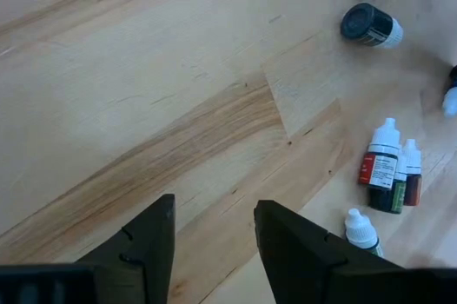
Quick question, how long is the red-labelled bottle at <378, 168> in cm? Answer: About 4.8cm, I think.
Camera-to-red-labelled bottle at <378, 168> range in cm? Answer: I'd say 18.0cm.
